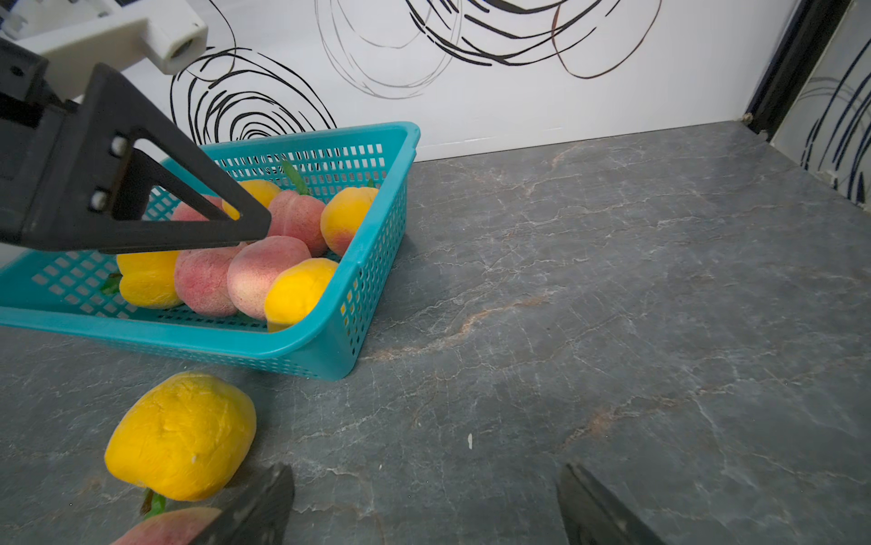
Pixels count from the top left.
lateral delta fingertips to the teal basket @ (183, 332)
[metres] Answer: Roughly 0.145 m to the left for the teal basket @ (183, 332).
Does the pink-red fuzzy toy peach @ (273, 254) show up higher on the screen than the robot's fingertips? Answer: Yes.
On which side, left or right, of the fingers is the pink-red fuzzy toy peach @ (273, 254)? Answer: From what I can see, left.
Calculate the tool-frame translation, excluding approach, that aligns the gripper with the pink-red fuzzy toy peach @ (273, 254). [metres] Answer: Aligning the claw with the pink-red fuzzy toy peach @ (273, 254) in the gripper frame takes 0.142 m to the left and 0.020 m down.
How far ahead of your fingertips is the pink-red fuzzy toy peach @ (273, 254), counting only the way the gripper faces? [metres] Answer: Still 0.185 m.
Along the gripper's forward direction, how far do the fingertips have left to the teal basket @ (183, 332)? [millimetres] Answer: About 79 mm.
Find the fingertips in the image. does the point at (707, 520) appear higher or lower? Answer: The point at (707, 520) is lower in the image.
